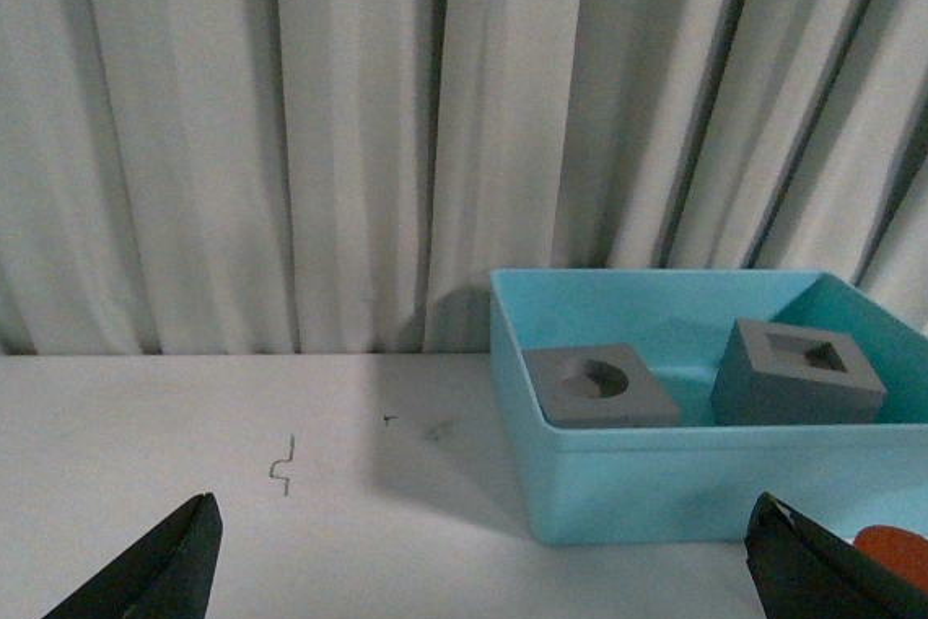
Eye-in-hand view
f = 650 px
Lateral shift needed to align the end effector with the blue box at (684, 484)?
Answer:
Best guess: 0.162 m to the right.
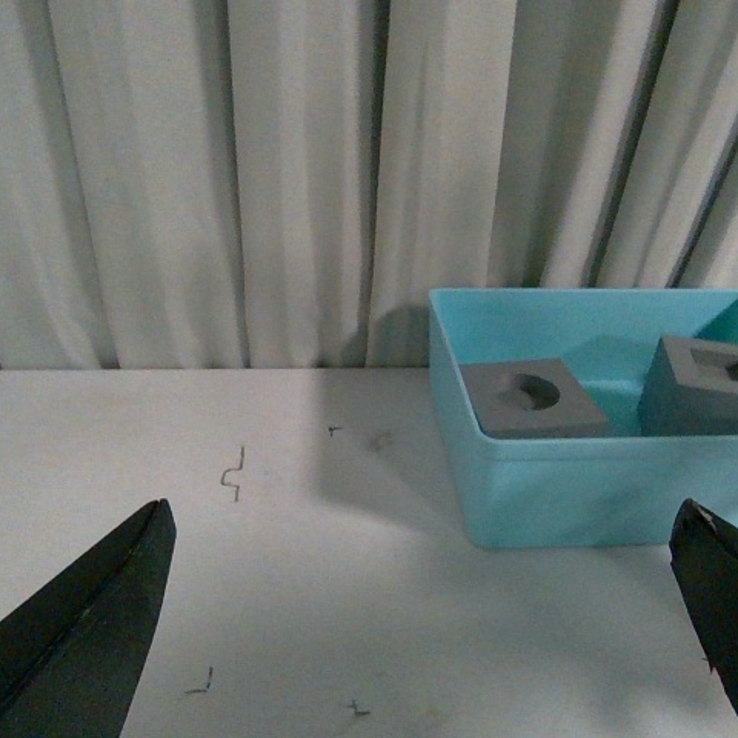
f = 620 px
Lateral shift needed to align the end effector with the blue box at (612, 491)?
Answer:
Best guess: 0.161 m to the right.
